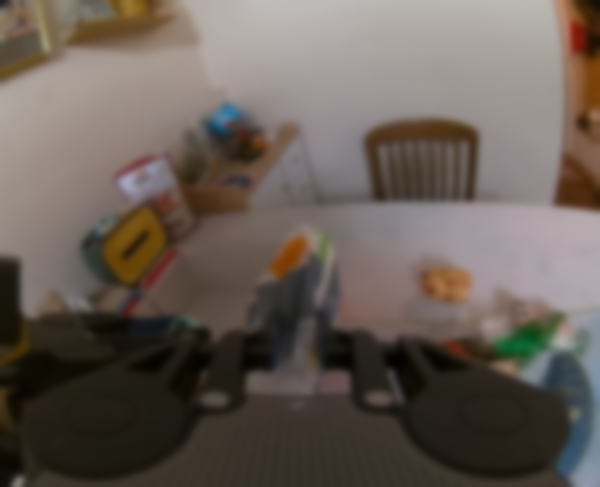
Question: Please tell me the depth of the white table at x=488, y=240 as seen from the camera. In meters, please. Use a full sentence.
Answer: The z-distance from the camera to the white table at x=488, y=240 is 0.420 m.

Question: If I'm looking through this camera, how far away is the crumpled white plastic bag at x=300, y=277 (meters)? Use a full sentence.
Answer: From the lens, the crumpled white plastic bag at x=300, y=277 is about 0.151 m away.

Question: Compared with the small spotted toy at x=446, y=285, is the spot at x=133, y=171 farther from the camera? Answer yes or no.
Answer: Yes

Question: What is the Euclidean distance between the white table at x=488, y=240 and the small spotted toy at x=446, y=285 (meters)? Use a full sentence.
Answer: Between the white table at x=488, y=240 and the small spotted toy at x=446, y=285, the distance is 0.177 m.

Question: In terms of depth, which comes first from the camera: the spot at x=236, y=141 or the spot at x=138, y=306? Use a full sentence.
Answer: Checking the spot at x=236, y=141 against the spot at x=138, y=306, the one with less depth is the spot at x=138, y=306.

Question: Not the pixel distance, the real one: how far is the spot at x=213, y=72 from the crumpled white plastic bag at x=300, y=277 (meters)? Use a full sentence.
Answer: The real-world distance between the spot at x=213, y=72 and the crumpled white plastic bag at x=300, y=277 is approximately 1.282 m.

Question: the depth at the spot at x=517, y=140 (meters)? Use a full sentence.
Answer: In this image, the depth of the spot at x=517, y=140 is roughly 0.879 m.

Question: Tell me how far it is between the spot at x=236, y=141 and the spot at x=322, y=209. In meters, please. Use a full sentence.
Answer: A straight line from the spot at x=236, y=141 to the spot at x=322, y=209 would be 0.550 m long.

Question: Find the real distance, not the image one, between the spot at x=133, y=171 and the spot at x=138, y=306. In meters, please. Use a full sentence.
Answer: The estimated distance from the spot at x=138, y=306 to the spot at x=133, y=171 is 0.390 m.

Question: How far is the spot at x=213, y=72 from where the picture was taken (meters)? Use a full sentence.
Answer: The spot at x=213, y=72 lies at roughly 1.056 m from the camera.

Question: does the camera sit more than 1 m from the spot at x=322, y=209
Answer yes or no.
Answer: No

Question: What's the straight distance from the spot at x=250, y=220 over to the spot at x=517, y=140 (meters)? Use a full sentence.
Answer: Measured point to point, the spot at x=250, y=220 and the spot at x=517, y=140 are 1.171 m apart.

